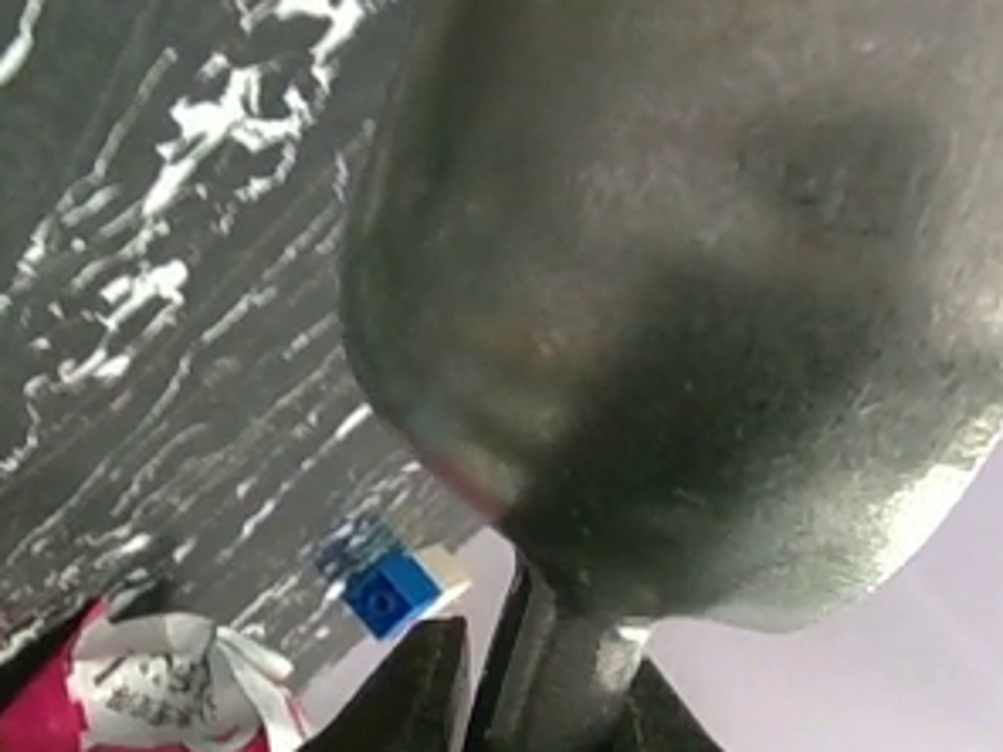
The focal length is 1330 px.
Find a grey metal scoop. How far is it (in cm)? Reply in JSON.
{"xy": [747, 160], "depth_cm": 8.8}
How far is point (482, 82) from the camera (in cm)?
9.1
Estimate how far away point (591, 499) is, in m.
0.10
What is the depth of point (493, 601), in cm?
89.7
